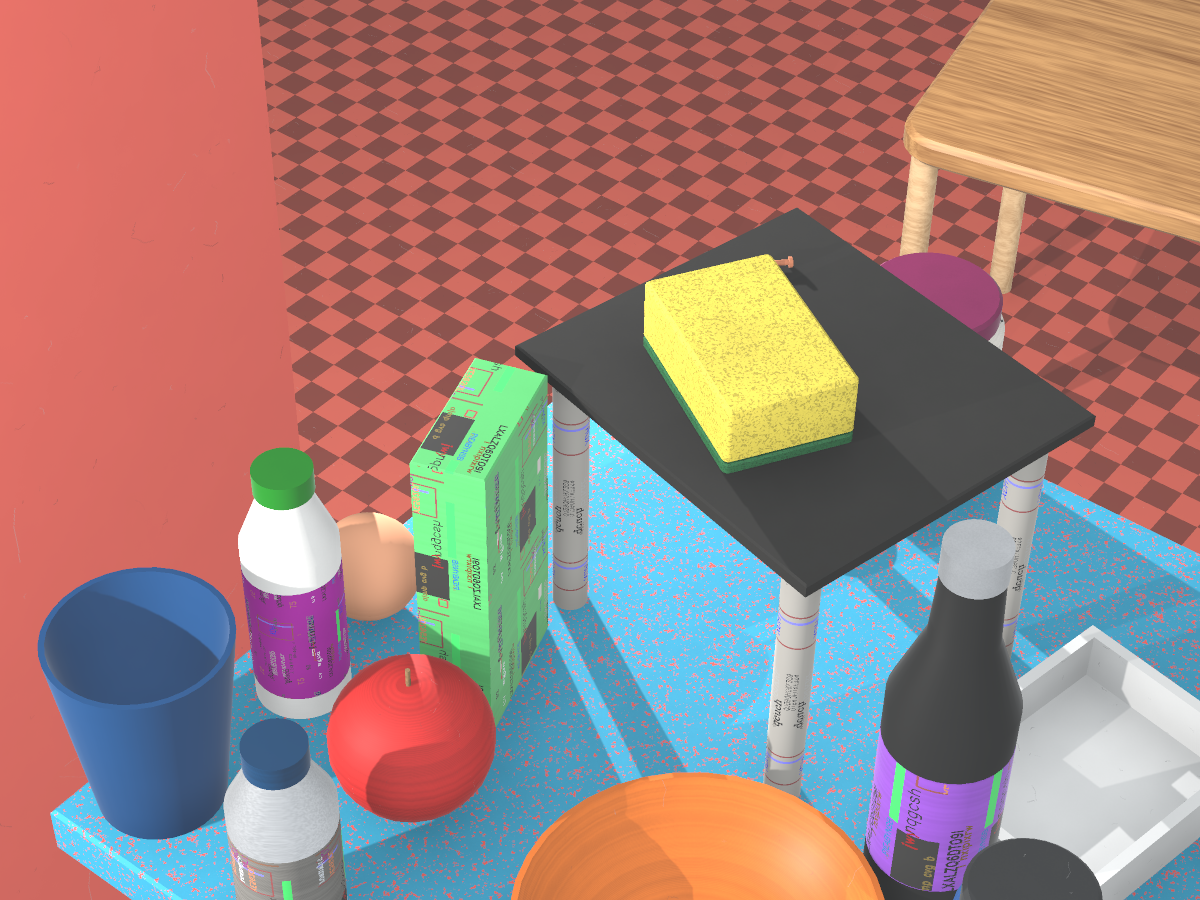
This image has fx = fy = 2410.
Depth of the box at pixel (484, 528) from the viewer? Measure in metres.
1.12
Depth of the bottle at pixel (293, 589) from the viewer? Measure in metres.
1.16
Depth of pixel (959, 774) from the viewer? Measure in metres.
1.04
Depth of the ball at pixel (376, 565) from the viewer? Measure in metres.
1.24
